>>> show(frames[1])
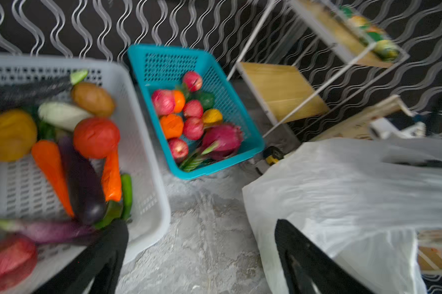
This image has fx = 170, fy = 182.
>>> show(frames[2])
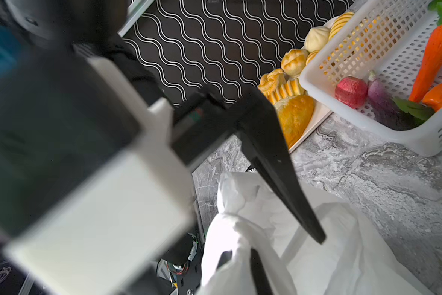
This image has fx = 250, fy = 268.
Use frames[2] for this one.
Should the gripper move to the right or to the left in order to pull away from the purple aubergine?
left
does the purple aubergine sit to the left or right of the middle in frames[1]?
left
